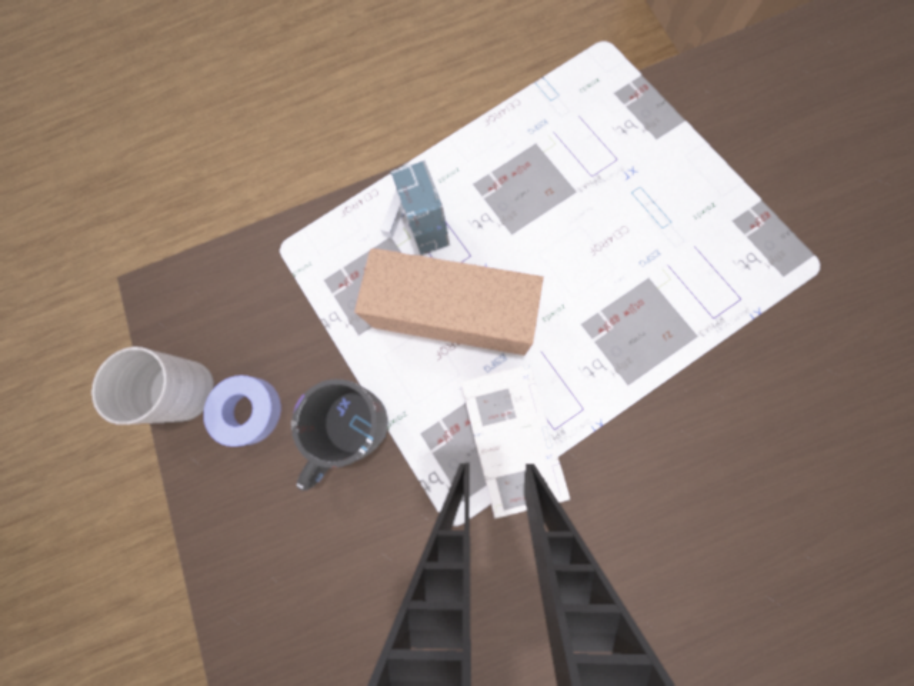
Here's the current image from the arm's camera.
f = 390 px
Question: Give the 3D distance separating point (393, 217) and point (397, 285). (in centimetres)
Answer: Approx. 10.8 centimeters.

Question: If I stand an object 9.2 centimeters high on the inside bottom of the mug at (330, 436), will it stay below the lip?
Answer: No.

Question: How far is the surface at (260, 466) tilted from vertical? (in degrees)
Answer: Approx. 90°.

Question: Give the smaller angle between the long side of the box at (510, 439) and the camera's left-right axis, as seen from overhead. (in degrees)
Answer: Approx. 76°.

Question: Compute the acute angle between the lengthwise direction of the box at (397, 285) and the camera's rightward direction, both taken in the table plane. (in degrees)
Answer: Approx. 11°.

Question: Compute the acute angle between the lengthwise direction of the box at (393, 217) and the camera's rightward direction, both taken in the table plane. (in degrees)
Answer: Approx. 72°.

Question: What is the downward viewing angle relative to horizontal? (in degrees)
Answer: Approx. 78°.

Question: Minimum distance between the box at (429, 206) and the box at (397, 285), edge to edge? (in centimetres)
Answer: Approx. 2.5 centimeters.

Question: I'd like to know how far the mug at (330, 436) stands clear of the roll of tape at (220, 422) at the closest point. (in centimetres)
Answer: Approx. 4.6 centimeters.

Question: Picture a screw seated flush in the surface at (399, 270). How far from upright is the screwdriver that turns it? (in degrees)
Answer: Approx. 0°.

